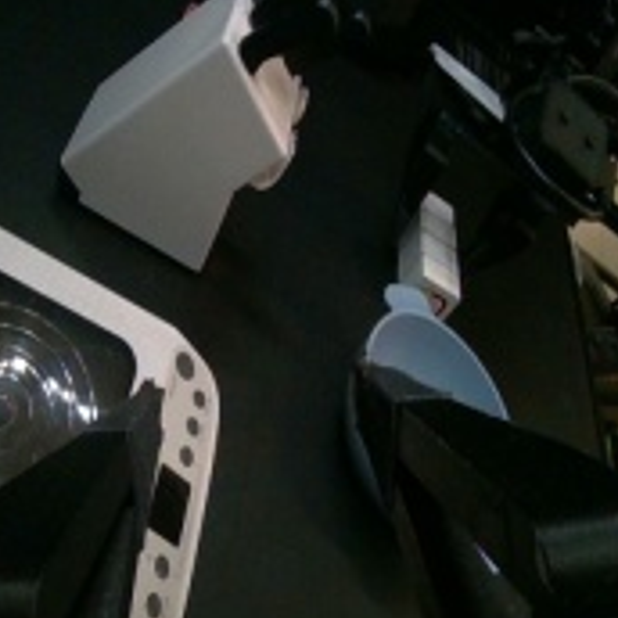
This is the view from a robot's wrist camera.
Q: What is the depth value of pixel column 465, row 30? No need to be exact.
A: approx. 31 in
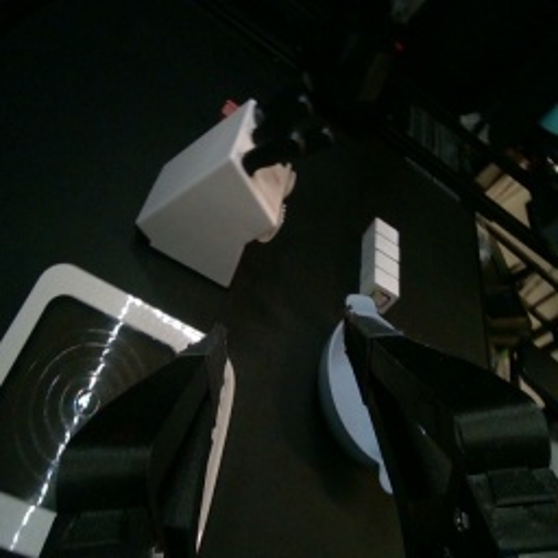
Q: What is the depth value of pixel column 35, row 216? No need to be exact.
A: approx. 13 in
